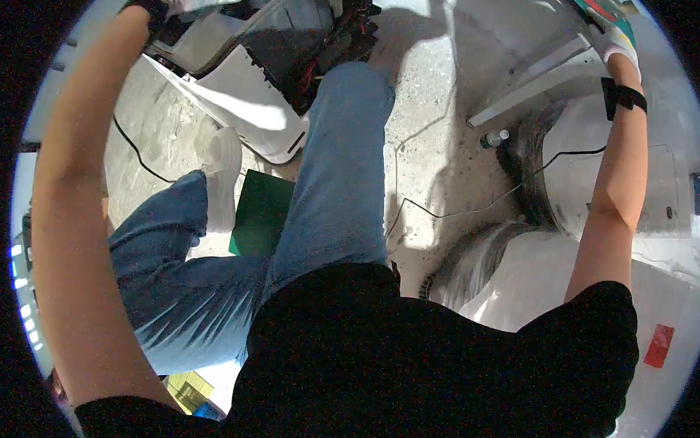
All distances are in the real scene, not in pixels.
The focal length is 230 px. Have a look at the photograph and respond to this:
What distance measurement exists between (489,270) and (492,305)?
4.48 inches

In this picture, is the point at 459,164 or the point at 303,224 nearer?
the point at 303,224

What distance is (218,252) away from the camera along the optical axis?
35.83 inches

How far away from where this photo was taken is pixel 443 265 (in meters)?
0.81

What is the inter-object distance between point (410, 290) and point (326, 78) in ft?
2.53

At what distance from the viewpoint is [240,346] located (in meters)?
0.29

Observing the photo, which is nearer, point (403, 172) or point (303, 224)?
point (303, 224)

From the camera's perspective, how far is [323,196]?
39.3 centimetres

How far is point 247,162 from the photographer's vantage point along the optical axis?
0.87 m

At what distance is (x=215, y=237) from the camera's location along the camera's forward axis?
2.929 ft

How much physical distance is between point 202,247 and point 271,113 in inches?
27.60

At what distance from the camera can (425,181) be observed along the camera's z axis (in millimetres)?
845

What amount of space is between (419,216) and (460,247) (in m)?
0.20

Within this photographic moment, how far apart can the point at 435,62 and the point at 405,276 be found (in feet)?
3.06

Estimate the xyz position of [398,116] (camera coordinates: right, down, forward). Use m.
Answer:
(0.185, -0.404, 0.838)

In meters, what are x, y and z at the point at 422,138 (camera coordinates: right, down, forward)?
(0.277, -0.319, 0.838)

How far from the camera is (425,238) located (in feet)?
2.83

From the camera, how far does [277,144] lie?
681mm

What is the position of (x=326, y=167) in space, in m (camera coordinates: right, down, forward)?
(-0.041, -0.088, 0.390)

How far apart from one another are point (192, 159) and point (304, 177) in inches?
33.43
